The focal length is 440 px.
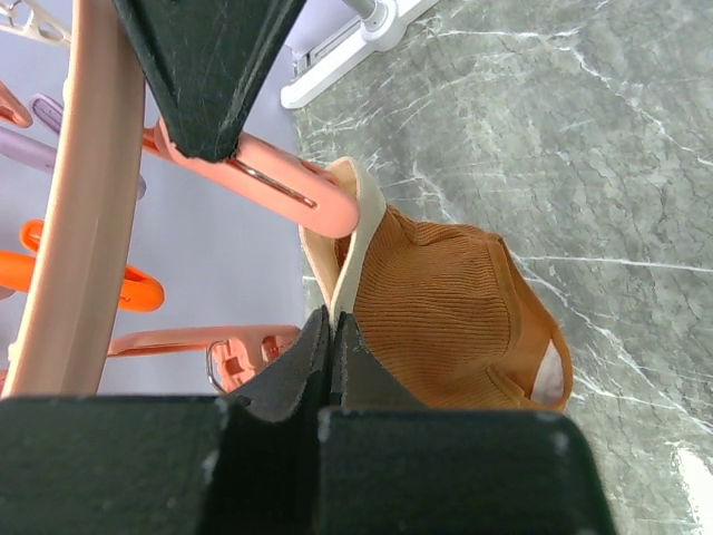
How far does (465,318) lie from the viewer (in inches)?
7.71

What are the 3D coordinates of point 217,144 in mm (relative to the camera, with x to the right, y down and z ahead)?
(-34, -31, 107)

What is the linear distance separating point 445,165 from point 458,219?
2.59 inches

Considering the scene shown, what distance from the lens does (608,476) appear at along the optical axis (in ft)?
1.098

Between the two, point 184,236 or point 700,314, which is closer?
point 700,314

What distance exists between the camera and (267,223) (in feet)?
1.913

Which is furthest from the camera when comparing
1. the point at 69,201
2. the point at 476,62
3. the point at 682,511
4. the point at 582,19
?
the point at 476,62

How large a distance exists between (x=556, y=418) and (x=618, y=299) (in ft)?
1.224

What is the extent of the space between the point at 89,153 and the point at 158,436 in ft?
0.250

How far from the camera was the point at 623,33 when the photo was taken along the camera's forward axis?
1.238 ft

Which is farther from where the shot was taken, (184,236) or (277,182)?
(184,236)

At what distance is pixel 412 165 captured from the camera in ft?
1.659

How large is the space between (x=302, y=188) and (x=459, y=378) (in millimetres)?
123

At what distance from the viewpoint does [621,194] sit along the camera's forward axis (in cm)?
36.0

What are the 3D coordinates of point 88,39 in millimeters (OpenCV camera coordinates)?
(-54, -47, 88)

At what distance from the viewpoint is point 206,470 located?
33 mm

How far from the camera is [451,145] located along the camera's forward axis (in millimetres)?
474

